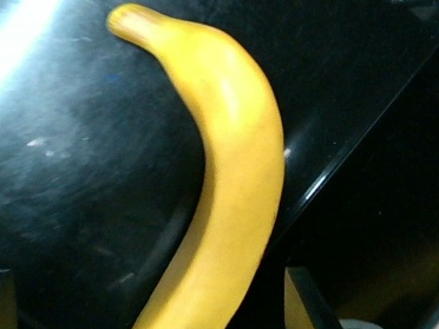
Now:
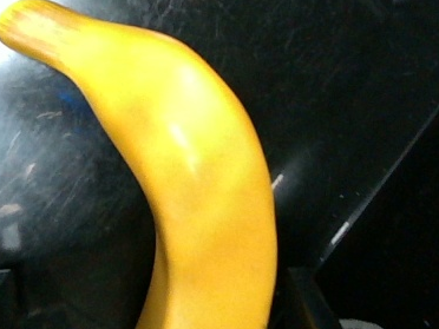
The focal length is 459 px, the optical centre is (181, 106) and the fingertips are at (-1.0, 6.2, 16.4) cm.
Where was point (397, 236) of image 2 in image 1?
[370, 167]
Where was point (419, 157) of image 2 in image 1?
[391, 115]
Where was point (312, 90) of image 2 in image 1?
[314, 67]
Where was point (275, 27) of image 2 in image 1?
[289, 23]
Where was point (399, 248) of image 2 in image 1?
[371, 174]
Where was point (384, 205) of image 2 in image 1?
[364, 148]
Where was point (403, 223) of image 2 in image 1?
[375, 159]
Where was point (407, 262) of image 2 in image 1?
[375, 182]
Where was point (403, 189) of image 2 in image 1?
[378, 137]
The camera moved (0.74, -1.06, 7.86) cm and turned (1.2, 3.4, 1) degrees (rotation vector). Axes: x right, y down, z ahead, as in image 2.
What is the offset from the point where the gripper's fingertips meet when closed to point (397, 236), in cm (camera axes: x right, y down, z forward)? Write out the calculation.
In image 1: (370, 167)
Lens distortion: small
Without the rotation = (370, 167) rotated by (-1.2, -3.4, -1) degrees = (340, 172)
Parallax in y = 172 - 236 = -64 px
Pixels from centre = 172 - 106 = 66 px
Depth = (focal length * move down - pixels from centre * move ahead) / parallax = (459 * (-1.06) - 66 * 7.86) / (-64) = (-486.54 - 518.76) / (-64) = -1005.3 / (-64) = 15.7 cm
Right of the camera = (x - centre x) * depth / focal length = (397 - 181) * 15.7 / 459 = 7.4 cm
Down from the camera = (y - centre y) * depth / focal length = (236 - 106) * 15.7 / 459 = 4.4 cm
From the fingertips = (right, down, depth) - fingertips = (7.4, 4.4, 15.7) - (-1.0, 6.2, 16.4) = (8.4, -1.8, -0.7) cm
Between the fingers? no
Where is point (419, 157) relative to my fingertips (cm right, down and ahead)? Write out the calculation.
In image 1: (391, 115)
Lens distortion: small
Without the rotation = (391, 115) rotated by (-1.2, -3.4, -1) degrees = (359, 121)
Parallax in x = 359 - 419 = -60 px
Pixels from centre = 359 - 181 = 178 px
Depth = (focal length * move right - pixels from centre * move ahead) / parallax = (459 * 0.74 - 178 * 7.86) / (-60) = (339.66 - 1399.08) / (-60) = -1059.42 / (-60) = 17.7 cm
Right of the camera = (x - centre x) * depth / focal length = (419 - 181) * 17.7 / 459 = 9.2 cm
Down from the camera = (y - centre y) * depth / focal length = (157 - 106) * 17.7 / 459 = 2.0 cm
From the fingertips = (right, down, depth) - fingertips = (9.2, 2.0, 17.7) - (-1.0, 6.2, 16.4) = (10.2, -4.2, 1.3) cm
Between the fingers? no
